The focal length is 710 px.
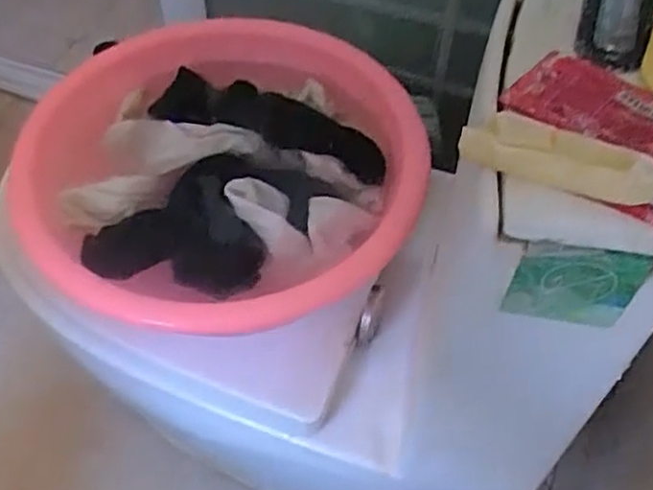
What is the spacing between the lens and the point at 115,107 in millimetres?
727

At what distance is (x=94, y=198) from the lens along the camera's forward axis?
0.69 meters

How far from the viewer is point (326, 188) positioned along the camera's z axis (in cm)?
69.1

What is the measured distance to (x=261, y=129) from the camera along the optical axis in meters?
0.74

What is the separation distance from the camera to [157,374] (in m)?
0.70

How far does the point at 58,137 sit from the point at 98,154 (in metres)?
0.04

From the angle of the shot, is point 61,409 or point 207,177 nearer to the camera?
point 207,177

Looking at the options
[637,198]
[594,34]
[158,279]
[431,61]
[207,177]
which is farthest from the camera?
[431,61]

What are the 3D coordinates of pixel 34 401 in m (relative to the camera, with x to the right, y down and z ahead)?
(-0.490, 0.263, 1.179)

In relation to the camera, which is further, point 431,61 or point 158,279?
point 431,61

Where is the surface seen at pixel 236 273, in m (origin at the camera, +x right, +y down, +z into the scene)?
(-0.083, 0.026, 0.646)

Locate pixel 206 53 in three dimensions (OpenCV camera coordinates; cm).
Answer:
(-13.0, -20.7, 76.5)

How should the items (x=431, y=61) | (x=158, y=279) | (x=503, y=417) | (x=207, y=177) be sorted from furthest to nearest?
(x=431, y=61), (x=207, y=177), (x=158, y=279), (x=503, y=417)

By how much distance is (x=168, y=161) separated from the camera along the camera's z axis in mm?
716

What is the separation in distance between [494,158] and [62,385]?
1.01 metres

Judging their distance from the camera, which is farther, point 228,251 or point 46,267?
point 228,251

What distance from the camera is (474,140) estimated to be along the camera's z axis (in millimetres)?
362

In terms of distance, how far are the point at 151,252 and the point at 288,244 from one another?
0.419ft

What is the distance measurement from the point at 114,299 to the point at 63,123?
0.21 meters

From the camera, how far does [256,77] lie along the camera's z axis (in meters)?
0.80

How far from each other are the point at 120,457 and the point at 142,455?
3.3 centimetres

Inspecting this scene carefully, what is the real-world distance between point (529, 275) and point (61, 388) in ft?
3.25

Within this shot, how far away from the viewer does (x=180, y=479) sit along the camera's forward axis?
106.6 cm
